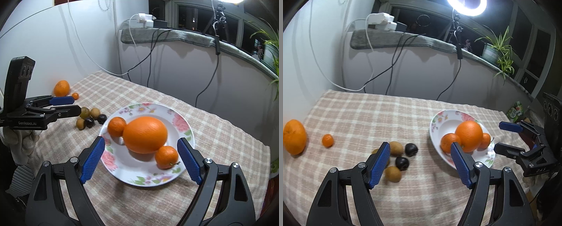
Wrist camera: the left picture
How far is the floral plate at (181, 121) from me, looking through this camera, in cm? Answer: 21.0 cm, roughly.
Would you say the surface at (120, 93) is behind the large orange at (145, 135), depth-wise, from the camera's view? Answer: yes
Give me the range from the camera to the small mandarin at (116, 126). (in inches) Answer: The depth is 7.2 in.
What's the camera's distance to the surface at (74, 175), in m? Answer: Looks like 0.052 m.
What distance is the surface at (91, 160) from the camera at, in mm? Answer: Roughly 77 mm from the viewpoint.
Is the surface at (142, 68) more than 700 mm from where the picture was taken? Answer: no
